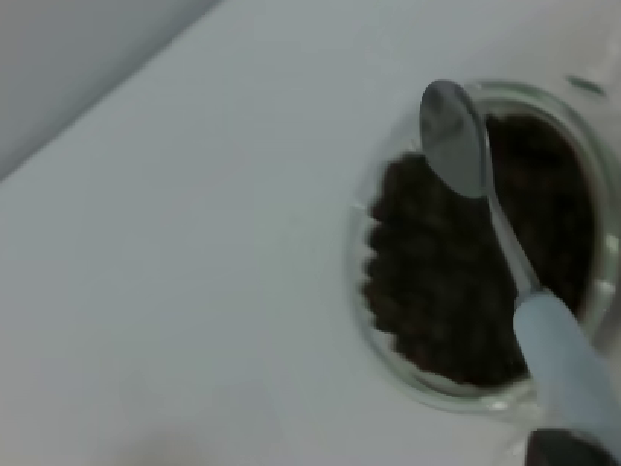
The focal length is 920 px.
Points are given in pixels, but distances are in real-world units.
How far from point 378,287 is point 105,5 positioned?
0.289 meters

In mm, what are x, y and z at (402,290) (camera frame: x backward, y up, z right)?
(-261, -16, 26)

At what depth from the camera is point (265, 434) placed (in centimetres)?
40.1

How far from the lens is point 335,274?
1.255ft

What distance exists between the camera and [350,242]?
10.86 inches

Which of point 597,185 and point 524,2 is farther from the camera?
point 524,2

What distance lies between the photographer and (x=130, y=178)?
1.679 ft

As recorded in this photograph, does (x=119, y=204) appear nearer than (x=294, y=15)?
No

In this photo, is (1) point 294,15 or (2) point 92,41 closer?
(1) point 294,15

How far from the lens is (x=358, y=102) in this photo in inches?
15.27

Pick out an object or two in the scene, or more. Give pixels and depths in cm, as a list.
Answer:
- dark heaped coffee beans (468, 259): 25.1 cm

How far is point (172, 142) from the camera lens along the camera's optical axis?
486 mm

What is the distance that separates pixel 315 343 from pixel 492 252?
152mm

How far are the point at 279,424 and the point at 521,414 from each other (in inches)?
4.73

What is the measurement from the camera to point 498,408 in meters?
0.228

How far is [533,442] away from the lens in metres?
0.124

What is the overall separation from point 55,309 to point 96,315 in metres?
0.048

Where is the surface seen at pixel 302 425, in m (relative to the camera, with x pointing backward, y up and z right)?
(-0.385, -0.080, -0.004)
